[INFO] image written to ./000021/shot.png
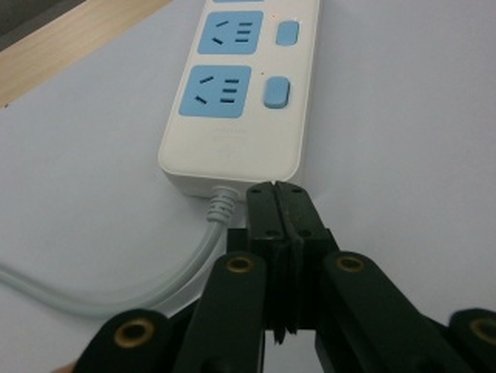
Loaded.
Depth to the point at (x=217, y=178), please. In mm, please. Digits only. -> 159
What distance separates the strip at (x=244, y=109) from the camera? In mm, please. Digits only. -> 171
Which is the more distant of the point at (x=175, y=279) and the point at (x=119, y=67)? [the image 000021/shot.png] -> point at (x=119, y=67)
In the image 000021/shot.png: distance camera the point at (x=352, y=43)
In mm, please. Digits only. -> 224
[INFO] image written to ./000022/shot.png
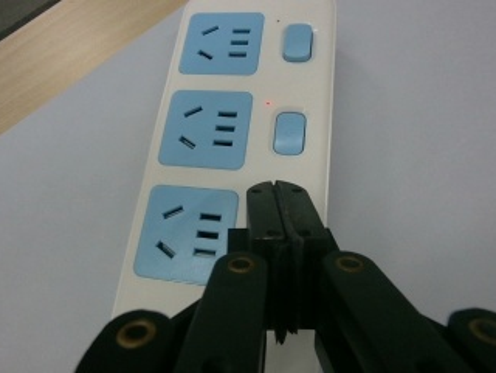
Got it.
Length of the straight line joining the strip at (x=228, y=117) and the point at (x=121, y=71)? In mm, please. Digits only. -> 92
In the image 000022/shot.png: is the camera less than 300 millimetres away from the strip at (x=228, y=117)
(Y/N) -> Y
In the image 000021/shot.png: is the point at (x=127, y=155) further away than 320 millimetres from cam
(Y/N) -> N
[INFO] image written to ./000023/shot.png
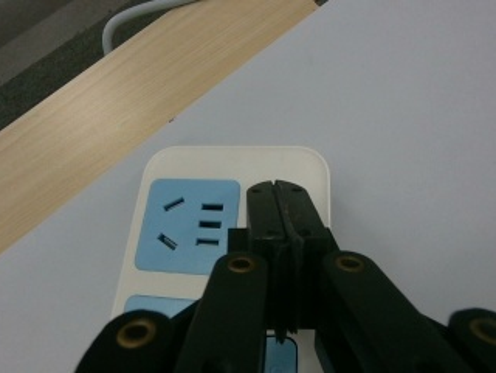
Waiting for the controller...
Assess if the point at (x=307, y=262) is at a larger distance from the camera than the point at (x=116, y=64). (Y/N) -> N
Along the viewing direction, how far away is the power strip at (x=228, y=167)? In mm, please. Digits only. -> 126
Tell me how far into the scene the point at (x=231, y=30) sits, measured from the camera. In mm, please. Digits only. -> 233
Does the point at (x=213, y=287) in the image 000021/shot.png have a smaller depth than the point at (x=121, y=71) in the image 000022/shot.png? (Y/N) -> Y
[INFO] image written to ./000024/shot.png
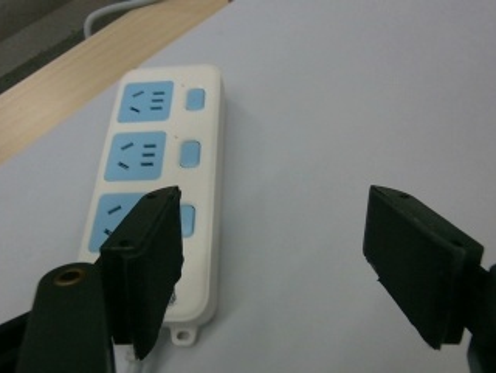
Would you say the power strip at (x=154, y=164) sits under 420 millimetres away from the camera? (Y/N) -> Y
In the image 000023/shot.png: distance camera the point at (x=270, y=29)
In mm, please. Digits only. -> 228
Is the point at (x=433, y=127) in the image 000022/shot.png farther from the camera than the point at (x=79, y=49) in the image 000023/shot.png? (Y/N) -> N
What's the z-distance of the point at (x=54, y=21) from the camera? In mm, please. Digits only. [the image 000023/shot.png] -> 1369
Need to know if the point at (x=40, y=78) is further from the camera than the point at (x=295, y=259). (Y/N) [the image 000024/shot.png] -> Y
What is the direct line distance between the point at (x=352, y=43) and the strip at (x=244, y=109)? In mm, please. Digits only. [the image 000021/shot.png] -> 105
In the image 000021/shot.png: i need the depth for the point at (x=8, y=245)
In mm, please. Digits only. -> 195
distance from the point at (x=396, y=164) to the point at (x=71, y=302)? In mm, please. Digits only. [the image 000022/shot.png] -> 160
